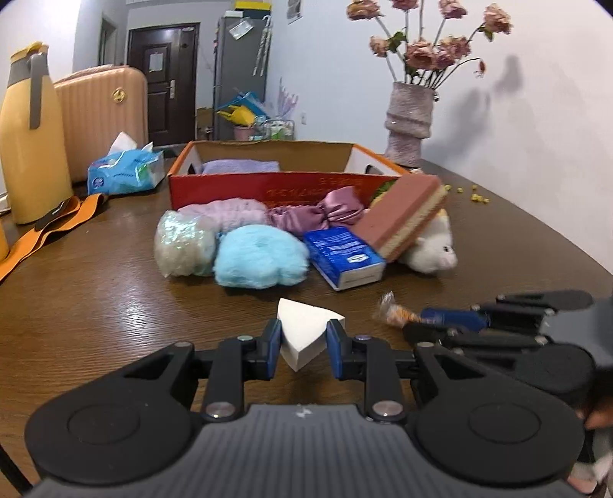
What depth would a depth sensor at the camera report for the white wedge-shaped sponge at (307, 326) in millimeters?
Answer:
~146 millimeters
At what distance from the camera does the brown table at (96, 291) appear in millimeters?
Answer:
~218 millimeters
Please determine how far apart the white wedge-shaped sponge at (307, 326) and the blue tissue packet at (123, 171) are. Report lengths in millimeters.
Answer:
~427 millimeters
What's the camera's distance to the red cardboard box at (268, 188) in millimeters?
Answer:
~322 millimeters
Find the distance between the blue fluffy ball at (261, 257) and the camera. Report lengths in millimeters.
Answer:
~235 millimeters
